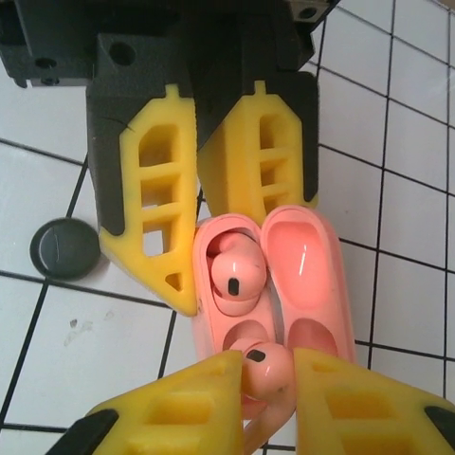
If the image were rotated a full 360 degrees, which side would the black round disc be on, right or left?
left
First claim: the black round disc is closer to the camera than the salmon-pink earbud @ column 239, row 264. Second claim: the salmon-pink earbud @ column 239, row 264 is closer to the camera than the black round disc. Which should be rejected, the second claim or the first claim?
the first claim
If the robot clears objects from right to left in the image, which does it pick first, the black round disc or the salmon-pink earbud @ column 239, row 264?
the salmon-pink earbud
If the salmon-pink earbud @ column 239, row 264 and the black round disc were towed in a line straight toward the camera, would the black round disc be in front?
no
